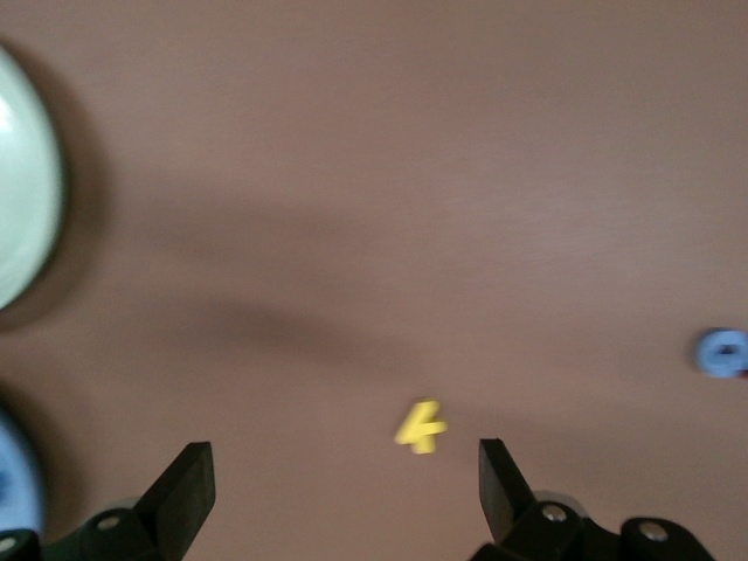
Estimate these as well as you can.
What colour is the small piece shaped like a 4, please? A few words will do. Bright yellow
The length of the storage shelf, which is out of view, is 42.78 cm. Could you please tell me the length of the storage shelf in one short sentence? The storage shelf is 42.78 cm long.
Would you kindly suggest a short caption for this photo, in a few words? Robot gripper above a yellow number four
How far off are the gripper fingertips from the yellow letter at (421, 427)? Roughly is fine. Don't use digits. six inches
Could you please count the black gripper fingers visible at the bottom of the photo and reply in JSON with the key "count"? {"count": 2}
